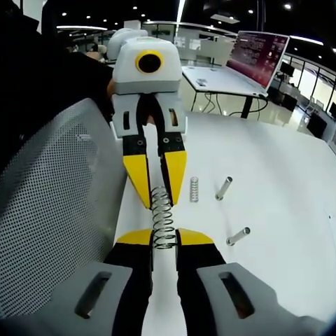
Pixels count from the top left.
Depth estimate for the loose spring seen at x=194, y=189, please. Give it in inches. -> about 11.3 inches
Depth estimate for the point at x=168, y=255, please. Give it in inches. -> about 7.9 inches
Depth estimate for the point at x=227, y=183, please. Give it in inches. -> about 9.4 inches
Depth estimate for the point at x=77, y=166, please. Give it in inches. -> about 8.1 inches
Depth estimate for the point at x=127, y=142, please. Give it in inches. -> about 5.3 inches
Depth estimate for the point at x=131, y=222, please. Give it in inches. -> about 9.3 inches
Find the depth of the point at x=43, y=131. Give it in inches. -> about 5.8 inches
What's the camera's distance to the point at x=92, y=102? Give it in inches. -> about 9.2 inches
